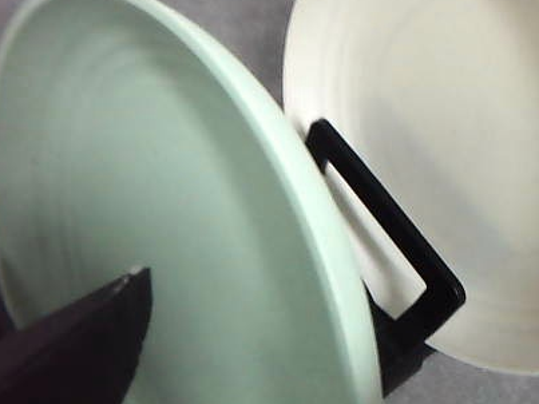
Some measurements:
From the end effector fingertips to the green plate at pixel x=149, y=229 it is 0.108 metres.
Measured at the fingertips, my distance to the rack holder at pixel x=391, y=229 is 0.145 metres.
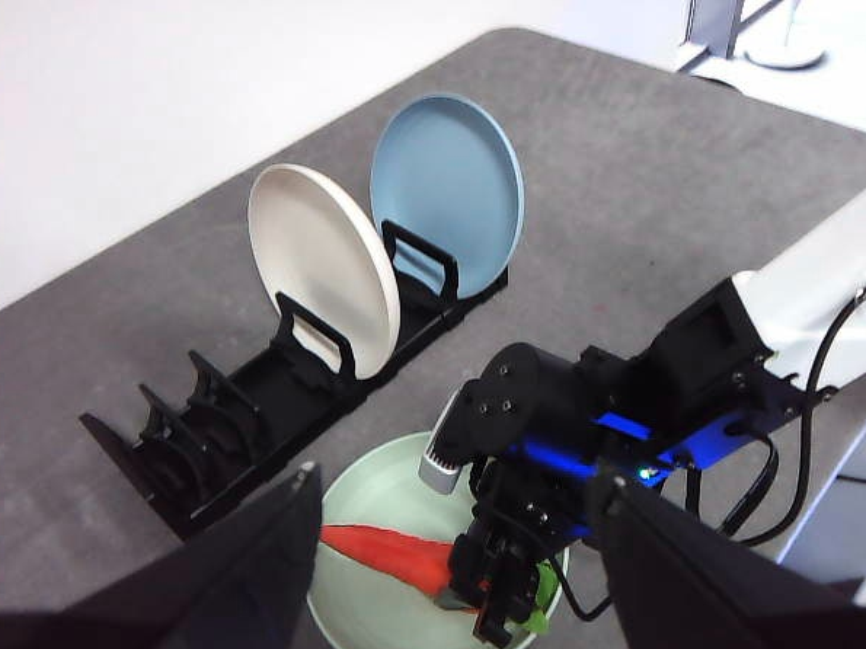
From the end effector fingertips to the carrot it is 0.404 metres.
